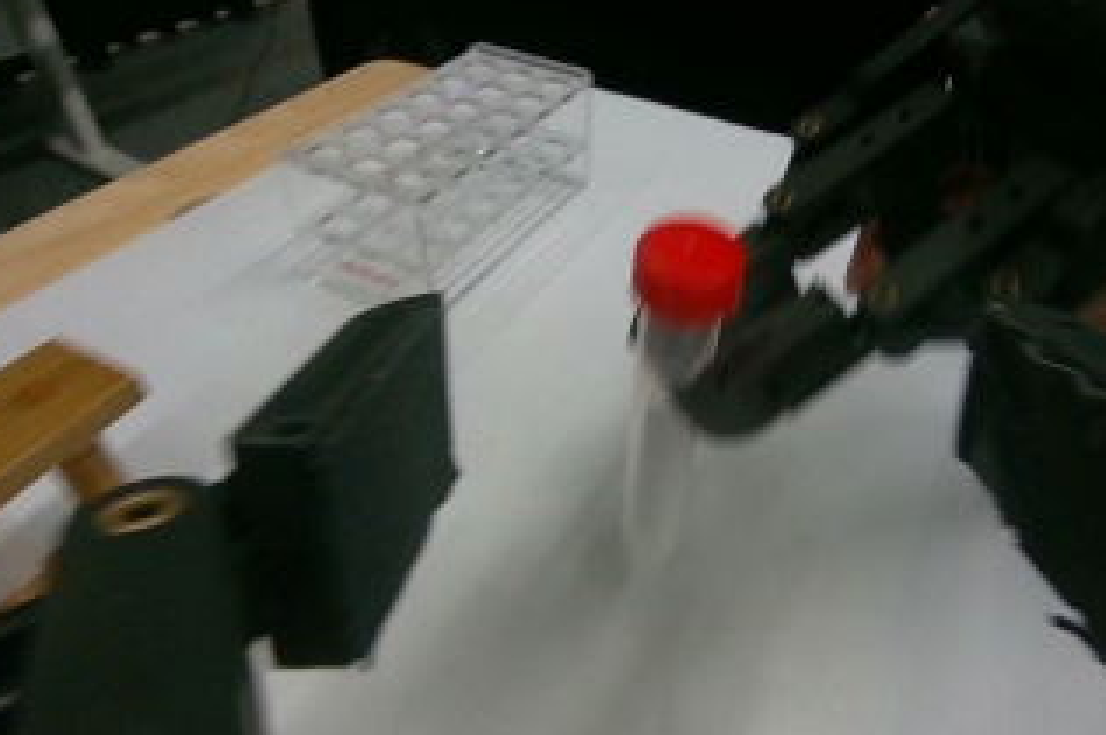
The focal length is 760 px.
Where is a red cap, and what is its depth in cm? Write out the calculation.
Location: (691, 257)
Endpoints: (635, 271), (740, 271)
Size in pixels = 740 - 635 = 105 px
Real size ~ 2.0 cm
Depth = focal length * real size / size in pixels = 760 * 2.0 / 105 = 14.5 cm
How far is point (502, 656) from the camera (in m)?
0.245
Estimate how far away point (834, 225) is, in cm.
18.8
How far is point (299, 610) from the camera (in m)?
0.075
